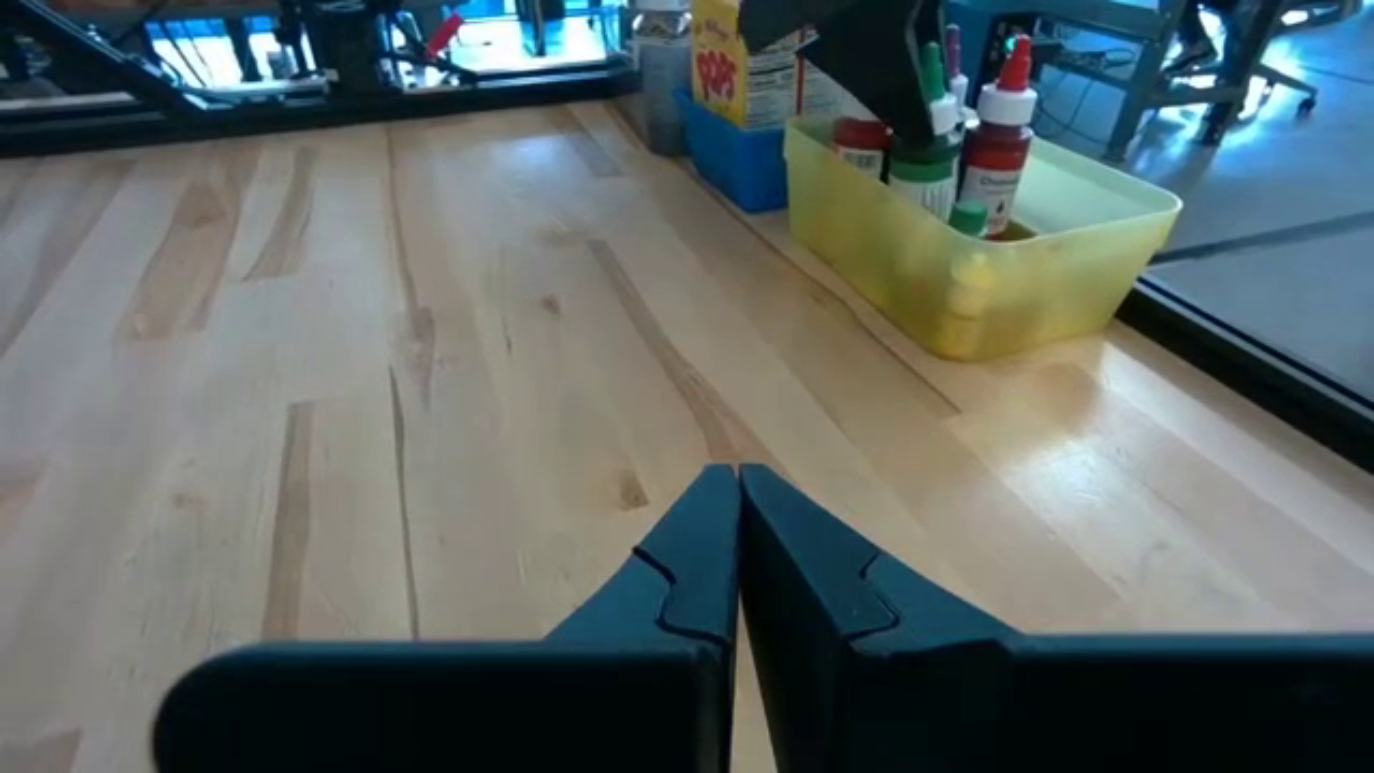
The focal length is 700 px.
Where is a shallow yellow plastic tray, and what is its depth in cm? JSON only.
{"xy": [984, 299], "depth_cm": 31.0}
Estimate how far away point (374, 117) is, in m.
0.623
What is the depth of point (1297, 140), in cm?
293.8
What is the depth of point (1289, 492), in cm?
26.8
